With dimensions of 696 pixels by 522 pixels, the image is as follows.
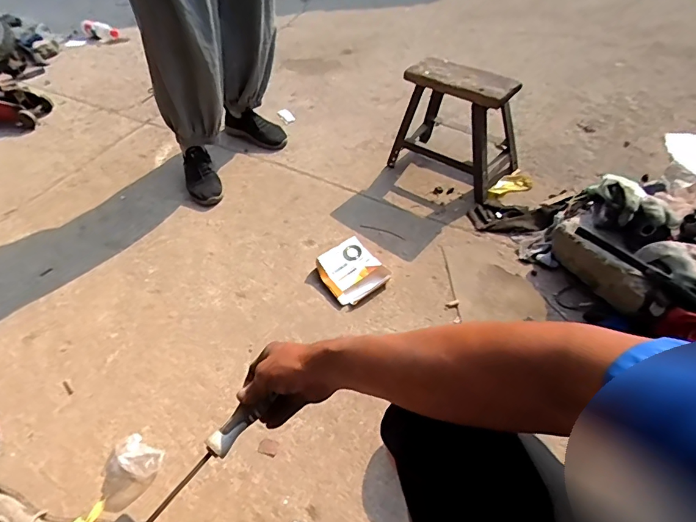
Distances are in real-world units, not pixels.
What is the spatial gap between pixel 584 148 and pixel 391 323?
699mm

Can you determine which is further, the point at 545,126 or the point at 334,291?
the point at 545,126

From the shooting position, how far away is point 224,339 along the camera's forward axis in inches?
36.26

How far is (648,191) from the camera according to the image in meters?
0.822

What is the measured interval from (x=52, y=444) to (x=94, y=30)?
164.6 centimetres

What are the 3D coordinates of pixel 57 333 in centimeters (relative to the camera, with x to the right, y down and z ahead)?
(-61.9, 15.4, 94.8)

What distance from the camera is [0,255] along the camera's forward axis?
1102 mm

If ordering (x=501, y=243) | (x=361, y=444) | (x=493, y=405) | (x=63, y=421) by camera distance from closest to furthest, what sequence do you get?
(x=493, y=405) < (x=361, y=444) < (x=63, y=421) < (x=501, y=243)

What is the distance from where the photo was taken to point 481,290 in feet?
3.132

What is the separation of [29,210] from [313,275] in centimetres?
82.6

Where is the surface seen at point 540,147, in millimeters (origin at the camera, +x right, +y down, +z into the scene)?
(511, -300, 1179)

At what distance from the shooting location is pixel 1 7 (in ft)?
6.506

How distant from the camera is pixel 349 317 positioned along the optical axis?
939mm

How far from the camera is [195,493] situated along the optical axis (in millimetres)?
726

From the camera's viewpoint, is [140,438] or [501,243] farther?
[501,243]

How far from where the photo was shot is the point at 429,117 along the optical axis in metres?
1.196

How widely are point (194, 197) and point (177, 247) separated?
0.518 feet

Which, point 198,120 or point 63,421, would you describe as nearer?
point 63,421

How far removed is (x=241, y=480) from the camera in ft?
2.410

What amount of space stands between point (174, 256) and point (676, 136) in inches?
48.29

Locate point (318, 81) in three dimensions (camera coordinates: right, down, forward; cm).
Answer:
(-10.3, -62.7, 155.1)

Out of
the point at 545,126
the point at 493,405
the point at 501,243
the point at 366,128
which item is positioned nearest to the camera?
the point at 493,405

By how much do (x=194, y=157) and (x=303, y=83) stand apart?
1.808 ft
